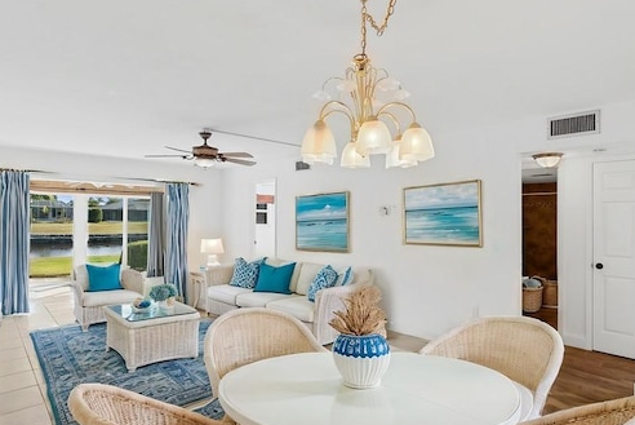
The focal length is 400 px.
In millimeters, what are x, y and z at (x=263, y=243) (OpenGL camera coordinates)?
(-922, -544, -6991)

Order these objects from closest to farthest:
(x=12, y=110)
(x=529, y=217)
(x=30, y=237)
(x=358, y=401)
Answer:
(x=358, y=401)
(x=12, y=110)
(x=30, y=237)
(x=529, y=217)

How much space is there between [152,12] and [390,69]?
1.41m

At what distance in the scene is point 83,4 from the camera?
1912mm

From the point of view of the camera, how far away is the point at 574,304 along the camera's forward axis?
4.35 m

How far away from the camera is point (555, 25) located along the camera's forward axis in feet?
6.67

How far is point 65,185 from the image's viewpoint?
20.3 feet

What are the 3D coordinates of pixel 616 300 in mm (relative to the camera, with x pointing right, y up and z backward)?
(3063, -902, -4053)

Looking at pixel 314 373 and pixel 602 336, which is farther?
pixel 602 336

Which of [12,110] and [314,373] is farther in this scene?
[12,110]

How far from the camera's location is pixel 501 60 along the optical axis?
2468mm

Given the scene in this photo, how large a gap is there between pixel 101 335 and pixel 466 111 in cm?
458

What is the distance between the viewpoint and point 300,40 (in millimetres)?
2228

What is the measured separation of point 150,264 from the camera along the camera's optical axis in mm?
6678

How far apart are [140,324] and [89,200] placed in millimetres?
3850

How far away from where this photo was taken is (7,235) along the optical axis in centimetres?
540

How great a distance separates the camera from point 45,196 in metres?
6.42

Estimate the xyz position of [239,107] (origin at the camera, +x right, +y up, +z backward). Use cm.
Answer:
(-67, 89, -352)

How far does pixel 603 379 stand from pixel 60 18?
4.65 m

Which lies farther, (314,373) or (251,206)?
(251,206)

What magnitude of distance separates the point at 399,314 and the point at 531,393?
302 cm

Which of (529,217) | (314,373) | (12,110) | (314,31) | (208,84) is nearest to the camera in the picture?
(314,373)

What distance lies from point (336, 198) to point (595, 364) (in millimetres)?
3356
